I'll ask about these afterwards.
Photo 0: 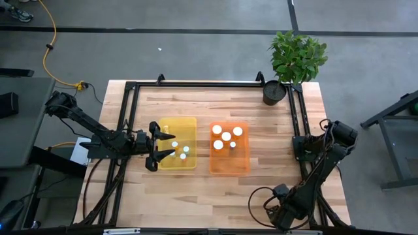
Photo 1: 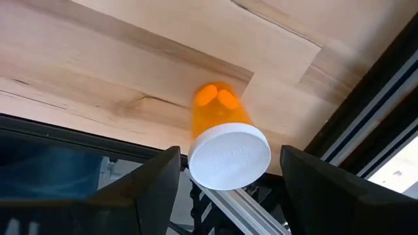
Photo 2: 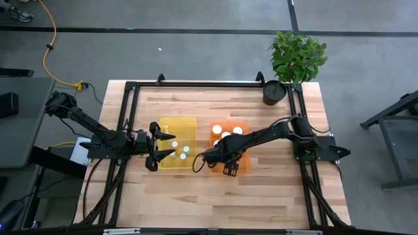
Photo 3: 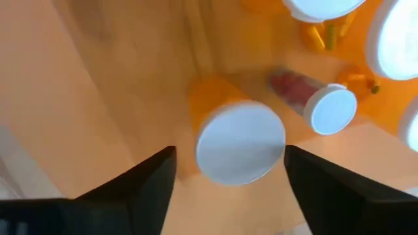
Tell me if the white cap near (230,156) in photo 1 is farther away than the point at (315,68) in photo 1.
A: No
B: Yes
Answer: A
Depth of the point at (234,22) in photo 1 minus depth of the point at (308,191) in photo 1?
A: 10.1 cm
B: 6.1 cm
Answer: B
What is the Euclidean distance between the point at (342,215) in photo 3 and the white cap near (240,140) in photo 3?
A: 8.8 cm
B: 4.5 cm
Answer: B
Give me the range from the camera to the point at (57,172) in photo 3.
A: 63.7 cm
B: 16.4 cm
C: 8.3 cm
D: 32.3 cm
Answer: B
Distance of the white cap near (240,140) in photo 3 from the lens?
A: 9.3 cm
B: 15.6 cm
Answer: A
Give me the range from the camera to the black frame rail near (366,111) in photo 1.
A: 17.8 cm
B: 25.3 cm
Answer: A
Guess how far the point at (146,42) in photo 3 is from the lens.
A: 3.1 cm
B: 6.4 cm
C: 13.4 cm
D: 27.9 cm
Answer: C
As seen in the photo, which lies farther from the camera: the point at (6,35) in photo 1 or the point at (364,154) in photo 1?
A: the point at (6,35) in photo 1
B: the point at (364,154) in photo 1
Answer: B
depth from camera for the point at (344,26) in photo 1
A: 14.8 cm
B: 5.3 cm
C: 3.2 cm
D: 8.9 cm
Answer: A
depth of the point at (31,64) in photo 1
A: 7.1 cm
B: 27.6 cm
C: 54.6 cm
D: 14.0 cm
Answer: D
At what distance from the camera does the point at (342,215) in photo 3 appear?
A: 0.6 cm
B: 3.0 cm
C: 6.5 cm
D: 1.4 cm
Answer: C
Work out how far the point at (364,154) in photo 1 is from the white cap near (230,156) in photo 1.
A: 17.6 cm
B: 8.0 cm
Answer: A
